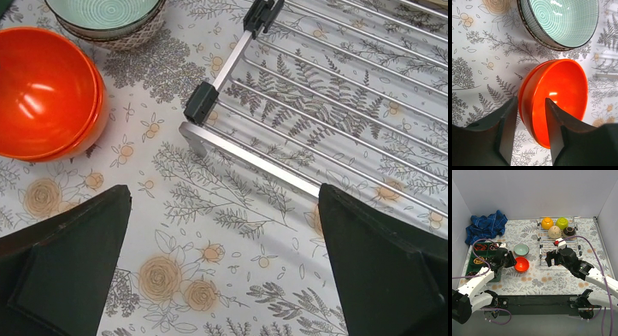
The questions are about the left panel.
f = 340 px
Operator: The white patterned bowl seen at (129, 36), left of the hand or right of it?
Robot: Left
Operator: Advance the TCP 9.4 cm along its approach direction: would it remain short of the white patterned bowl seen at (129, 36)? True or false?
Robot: True
